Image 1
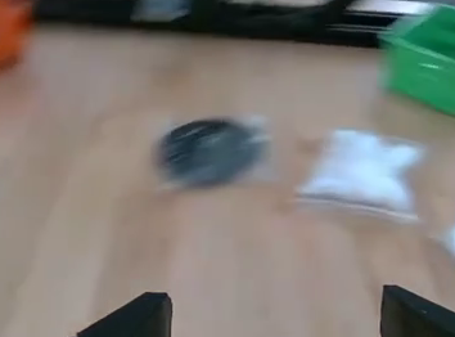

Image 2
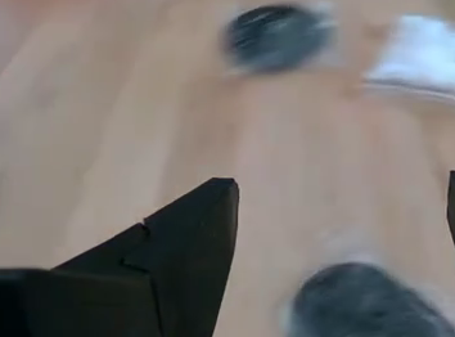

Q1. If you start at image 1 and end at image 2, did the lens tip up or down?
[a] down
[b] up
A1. [a]

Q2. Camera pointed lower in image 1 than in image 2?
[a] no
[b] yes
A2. [a]

